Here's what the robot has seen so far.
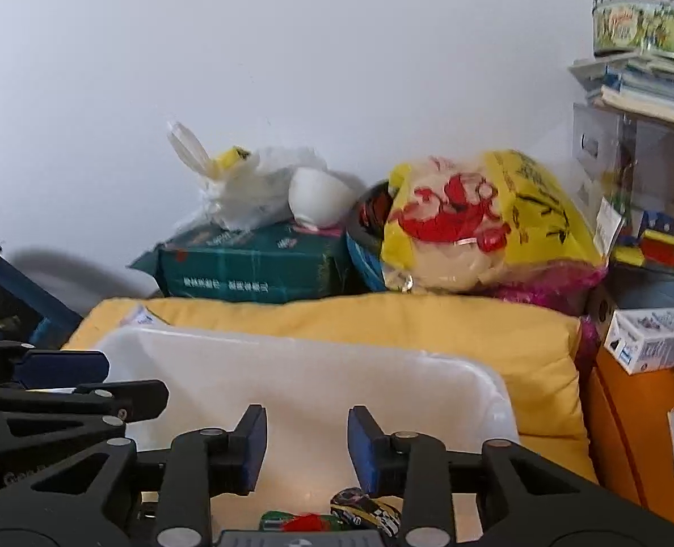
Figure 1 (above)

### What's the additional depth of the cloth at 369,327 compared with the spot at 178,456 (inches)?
about 14.7 inches

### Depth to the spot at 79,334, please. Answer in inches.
about 18.6 inches

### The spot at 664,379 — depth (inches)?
about 10.9 inches

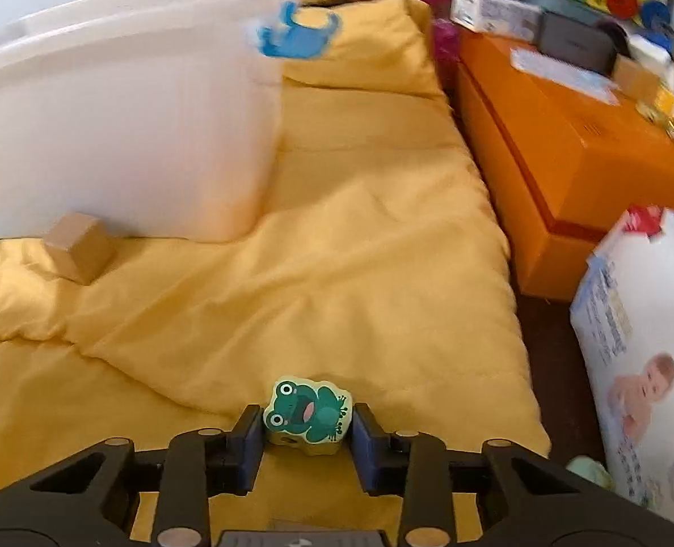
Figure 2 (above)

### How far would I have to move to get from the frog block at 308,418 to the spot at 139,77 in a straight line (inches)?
about 6.1 inches

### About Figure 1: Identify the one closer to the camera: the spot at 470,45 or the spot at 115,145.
the spot at 470,45

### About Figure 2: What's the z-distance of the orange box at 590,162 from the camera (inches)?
about 6.6 inches

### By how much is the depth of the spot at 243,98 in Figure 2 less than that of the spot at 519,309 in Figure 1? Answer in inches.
8.1 inches

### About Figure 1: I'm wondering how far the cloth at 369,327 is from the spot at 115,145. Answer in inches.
about 24.3 inches

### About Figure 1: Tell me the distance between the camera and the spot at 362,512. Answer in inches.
about 10.4 inches

